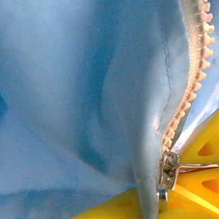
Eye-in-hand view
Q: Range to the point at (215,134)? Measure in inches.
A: That's 3.8 in.
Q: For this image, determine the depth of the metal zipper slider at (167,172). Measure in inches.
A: The camera is 3.5 in from the metal zipper slider at (167,172).
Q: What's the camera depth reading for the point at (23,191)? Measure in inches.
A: It's 6.9 in away.
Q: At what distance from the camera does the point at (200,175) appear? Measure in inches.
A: Somewhere near 3.6 in.
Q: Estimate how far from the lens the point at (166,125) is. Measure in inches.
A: Close to 3.8 in.
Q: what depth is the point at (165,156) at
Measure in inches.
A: 3.6 in, roughly.
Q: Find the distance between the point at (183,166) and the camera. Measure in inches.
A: Its depth is about 3.7 in.
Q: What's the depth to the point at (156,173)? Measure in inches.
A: Close to 3.3 in.
